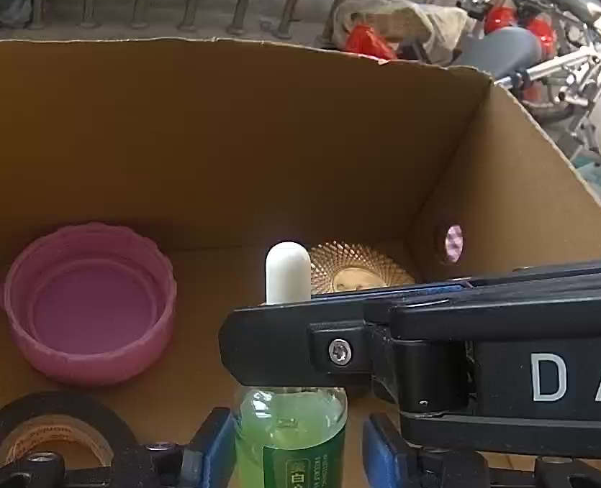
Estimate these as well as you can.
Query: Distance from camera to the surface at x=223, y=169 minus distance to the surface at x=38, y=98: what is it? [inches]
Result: About 2 inches further away.
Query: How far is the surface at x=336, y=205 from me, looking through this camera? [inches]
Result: 11 inches.
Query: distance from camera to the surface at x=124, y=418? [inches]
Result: It's 8 inches away.
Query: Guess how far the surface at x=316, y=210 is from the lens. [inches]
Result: It's roughly 11 inches from the lens.
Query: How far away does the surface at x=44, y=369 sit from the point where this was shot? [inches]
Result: Approximately 7 inches.
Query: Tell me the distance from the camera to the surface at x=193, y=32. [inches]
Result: Looks like 56 inches.
